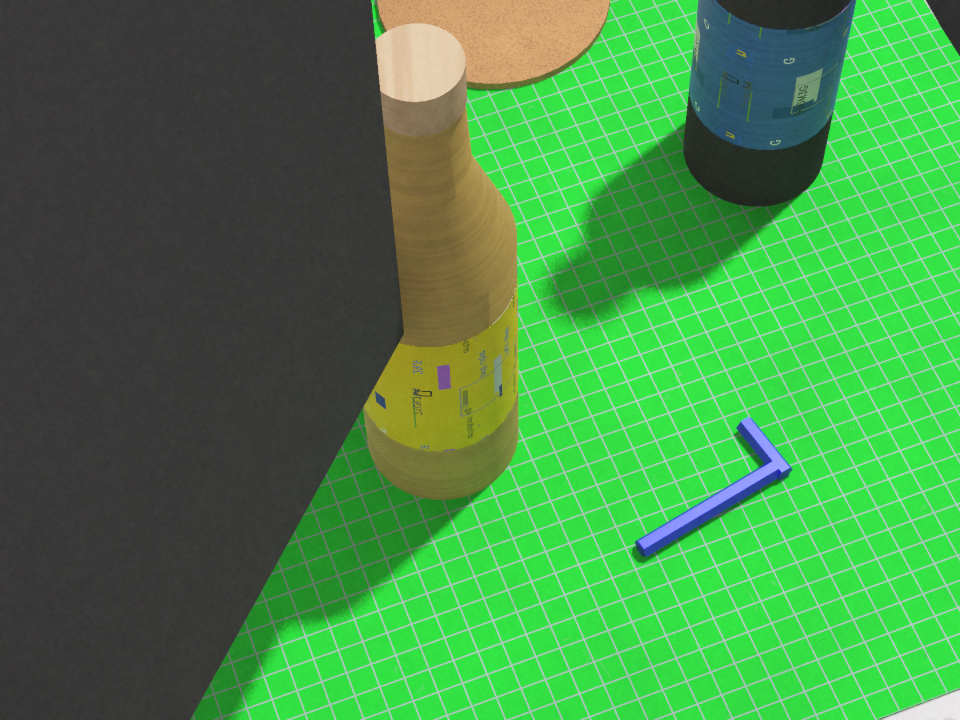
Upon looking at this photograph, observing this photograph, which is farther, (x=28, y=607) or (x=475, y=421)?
(x=475, y=421)

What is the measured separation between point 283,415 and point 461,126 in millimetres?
107

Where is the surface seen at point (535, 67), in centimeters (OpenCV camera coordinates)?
(2.4, -12.8, 91.1)

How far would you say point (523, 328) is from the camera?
0.847m

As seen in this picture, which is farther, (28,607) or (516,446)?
(516,446)

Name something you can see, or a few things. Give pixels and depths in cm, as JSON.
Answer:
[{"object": "hex key", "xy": [725, 495], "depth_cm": 79.9}]

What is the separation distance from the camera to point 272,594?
31.07 inches

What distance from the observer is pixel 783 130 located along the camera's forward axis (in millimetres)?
831

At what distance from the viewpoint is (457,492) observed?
2.639 feet

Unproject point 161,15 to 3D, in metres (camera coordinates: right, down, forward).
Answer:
(-0.067, -0.073, 0.439)

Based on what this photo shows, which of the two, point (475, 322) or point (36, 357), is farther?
point (475, 322)

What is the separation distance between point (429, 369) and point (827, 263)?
21.7 centimetres

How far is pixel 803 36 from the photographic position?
0.781 m

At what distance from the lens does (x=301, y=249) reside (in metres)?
0.575

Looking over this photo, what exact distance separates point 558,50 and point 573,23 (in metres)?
0.017

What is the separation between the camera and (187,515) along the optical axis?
1.856 feet

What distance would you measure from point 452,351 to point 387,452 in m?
0.090

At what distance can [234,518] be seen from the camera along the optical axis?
0.604 m
